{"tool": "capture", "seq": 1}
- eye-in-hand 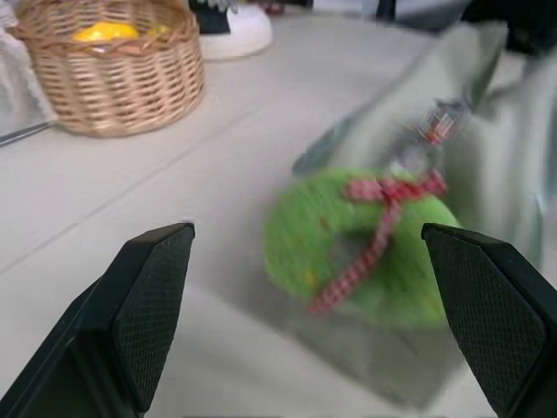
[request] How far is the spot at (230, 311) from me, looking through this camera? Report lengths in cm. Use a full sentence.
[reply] The camera depth at the spot at (230, 311) is 23.0 cm.
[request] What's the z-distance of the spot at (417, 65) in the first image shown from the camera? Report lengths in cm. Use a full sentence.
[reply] The spot at (417, 65) in the first image shown appears at a camera distance of 18.2 cm.
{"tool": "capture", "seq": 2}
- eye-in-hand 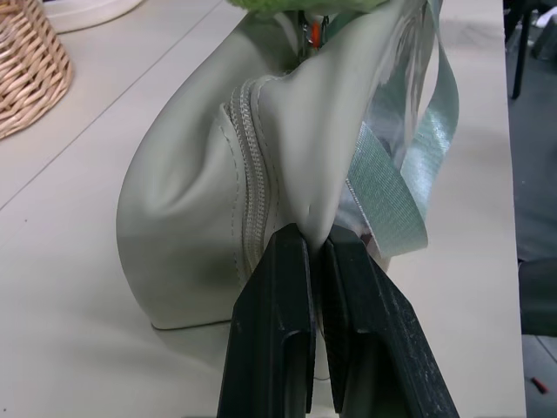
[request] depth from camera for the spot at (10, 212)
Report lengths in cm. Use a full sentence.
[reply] From the viewpoint of this photo, the spot at (10, 212) is 26.8 cm away.
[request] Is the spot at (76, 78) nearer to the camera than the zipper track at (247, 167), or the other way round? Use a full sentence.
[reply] Comparing the zipper track at (247, 167) with the spot at (76, 78), the nearer to the camera is the zipper track at (247, 167).
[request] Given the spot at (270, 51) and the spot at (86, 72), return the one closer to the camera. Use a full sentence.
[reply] Of the spot at (270, 51) and the spot at (86, 72), the lower depth value goes to the spot at (270, 51).
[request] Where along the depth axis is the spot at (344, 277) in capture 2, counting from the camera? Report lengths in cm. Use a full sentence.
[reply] The camera depth at the spot at (344, 277) in capture 2 is 6.9 cm.
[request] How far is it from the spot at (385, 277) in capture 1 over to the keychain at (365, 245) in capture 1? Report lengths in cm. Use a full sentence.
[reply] The actual distance between the spot at (385, 277) in capture 1 and the keychain at (365, 245) in capture 1 is close to 1.3 cm.
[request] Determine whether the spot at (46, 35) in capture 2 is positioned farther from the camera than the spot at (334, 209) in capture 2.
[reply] Yes
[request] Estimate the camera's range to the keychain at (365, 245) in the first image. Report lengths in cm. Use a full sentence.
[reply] The keychain at (365, 245) in the first image lies at roughly 12.0 cm from the camera.
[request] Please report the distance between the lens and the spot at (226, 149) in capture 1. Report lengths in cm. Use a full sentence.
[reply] The z-distance from the camera to the spot at (226, 149) in capture 1 is 37.0 cm.
